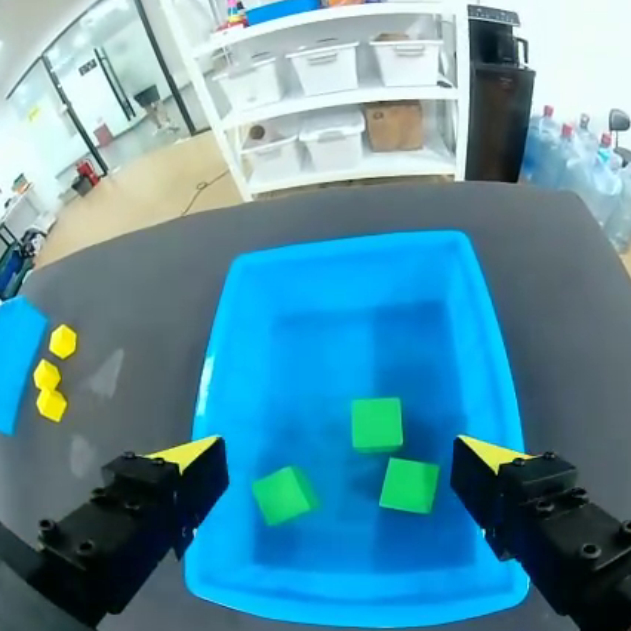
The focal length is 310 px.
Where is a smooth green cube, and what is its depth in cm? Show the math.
Location: (375, 419)
Endpoints: (351, 425), (402, 425)
Size in pixels = 402 - 351 = 51 px
Real size ≈ 3.0 cm
Distance from the camera = focal length × real size / size in pixels = 310 × 3.0 / 51 = 18.2 cm
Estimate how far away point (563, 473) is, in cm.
6.3
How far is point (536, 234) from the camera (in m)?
0.281
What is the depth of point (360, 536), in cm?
17.1
